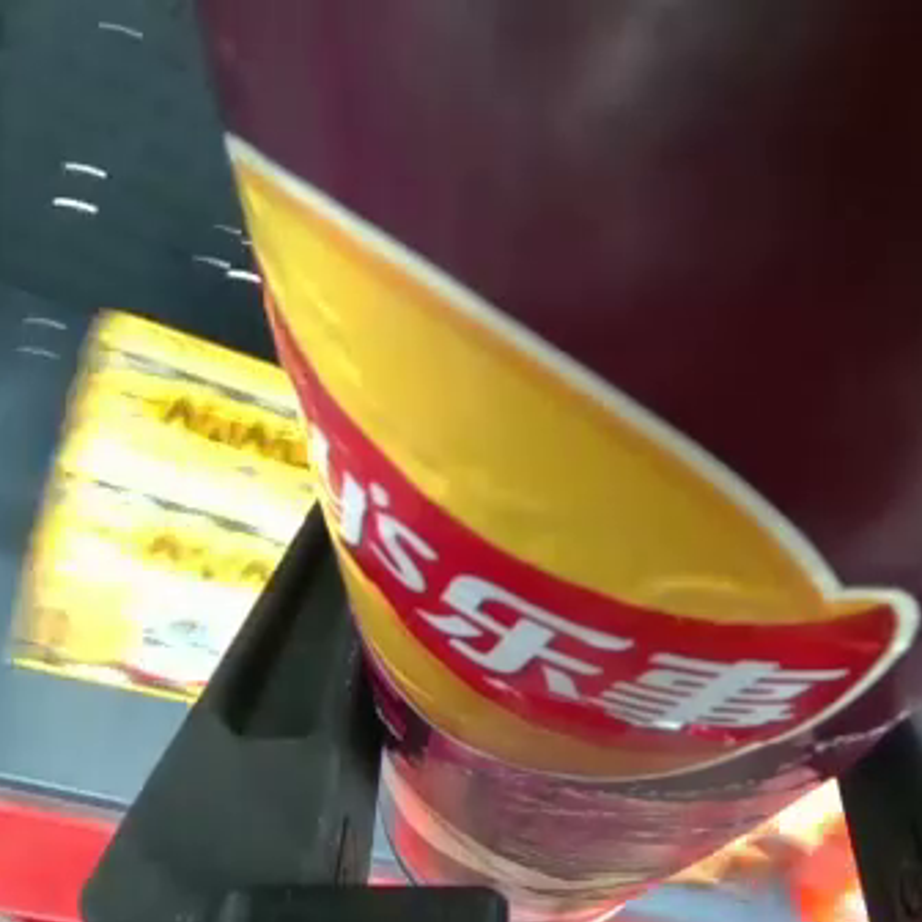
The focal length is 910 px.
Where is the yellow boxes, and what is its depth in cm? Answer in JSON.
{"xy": [168, 522], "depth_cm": 33.8}
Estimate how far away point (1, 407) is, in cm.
48.4
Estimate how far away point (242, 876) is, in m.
0.071
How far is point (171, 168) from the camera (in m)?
0.471
